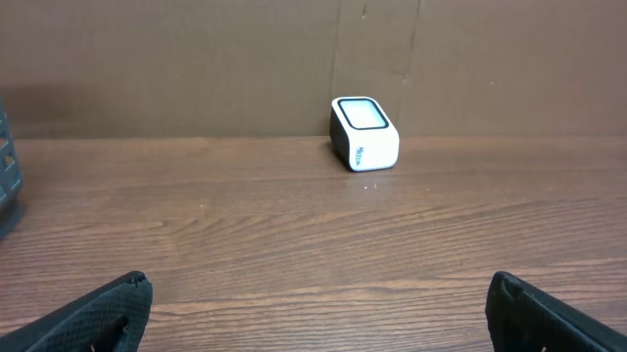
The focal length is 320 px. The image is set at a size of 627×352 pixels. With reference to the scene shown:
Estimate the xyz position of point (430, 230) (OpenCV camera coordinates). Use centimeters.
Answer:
(14.5, 6.7, 40.0)

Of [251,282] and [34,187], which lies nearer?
[251,282]

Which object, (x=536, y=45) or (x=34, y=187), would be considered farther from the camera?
(x=536, y=45)

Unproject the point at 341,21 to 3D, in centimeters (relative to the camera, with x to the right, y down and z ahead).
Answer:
(4.6, -27.1, 54.7)

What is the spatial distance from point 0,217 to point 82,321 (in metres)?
0.41

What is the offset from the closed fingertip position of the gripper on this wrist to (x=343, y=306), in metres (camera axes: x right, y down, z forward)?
(0.027, 0.085, 0.197)

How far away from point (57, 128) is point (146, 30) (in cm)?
25.1

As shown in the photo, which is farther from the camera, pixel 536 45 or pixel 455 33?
pixel 536 45

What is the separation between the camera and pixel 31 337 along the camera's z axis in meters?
0.06

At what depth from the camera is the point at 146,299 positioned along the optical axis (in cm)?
9.0

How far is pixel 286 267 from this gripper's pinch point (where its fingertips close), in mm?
244

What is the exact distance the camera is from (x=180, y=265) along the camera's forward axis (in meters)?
0.32

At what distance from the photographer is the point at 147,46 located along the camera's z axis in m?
0.52

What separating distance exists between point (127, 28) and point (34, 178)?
26.6 centimetres

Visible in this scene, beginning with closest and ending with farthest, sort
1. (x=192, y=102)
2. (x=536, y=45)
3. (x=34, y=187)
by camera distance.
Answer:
(x=34, y=187), (x=192, y=102), (x=536, y=45)

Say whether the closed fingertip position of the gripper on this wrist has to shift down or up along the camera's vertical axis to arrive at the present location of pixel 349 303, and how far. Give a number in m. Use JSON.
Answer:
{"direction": "down", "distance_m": 0.084}

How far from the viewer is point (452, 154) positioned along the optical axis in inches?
23.87

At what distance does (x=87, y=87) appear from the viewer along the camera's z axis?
1.782ft

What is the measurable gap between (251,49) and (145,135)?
25.9cm

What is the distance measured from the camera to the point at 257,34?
53.8 cm

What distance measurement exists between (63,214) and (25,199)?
0.07 meters

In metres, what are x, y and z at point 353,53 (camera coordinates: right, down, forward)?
(0.070, -0.226, 0.578)

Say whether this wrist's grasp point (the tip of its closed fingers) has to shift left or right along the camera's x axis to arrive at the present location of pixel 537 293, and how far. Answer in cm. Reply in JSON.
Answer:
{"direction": "right", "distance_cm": 5.1}

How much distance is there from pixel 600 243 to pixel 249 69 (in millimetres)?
576

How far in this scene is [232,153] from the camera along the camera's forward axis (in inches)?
21.61

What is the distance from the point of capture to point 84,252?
1.073 feet

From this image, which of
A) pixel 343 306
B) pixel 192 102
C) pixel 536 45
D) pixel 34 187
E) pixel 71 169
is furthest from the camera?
pixel 536 45
